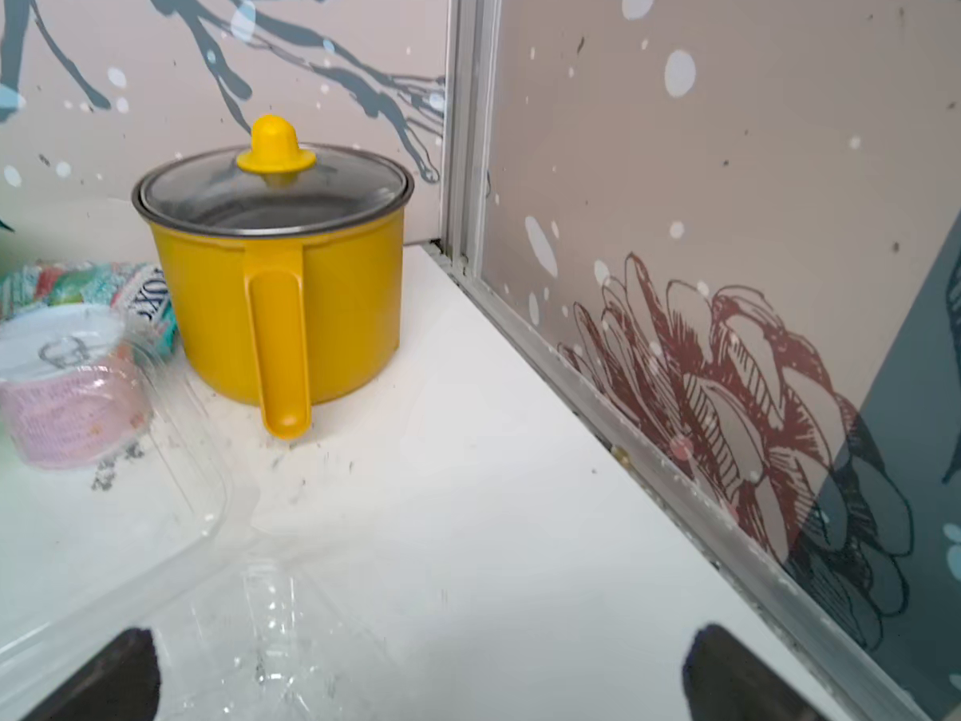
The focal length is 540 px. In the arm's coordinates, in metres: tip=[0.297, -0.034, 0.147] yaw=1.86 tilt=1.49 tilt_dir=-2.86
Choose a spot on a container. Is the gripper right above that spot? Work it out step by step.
Container: pixel (274, 221)
Going straight down, the gripper lands: below the picture
Error right in the picture: about -0.081 m
Error up in the picture: about 0.225 m
Picture right, in the arm's axes = (cos(yaw), sin(yaw)) = (cos(1.86), sin(1.86)) = (-0.285, 0.958)
Picture up, in the arm's axes = (-sin(yaw), cos(yaw)) = (-0.958, -0.285)
Move = error right * picture right + error up * picture up = -0.081 * (-0.285, 0.958) + 0.225 * (-0.958, -0.285) = (-0.192, -0.142) m
Target = tip + move = (0.297, -0.034) + (-0.192, -0.142) = (0.105, -0.176) m
Distance to move = sqrt((-0.192)^2 + (-0.142)^2) = 0.239 m
Lined up (within 0.02 m)? 0.239 >= 0.02, so no
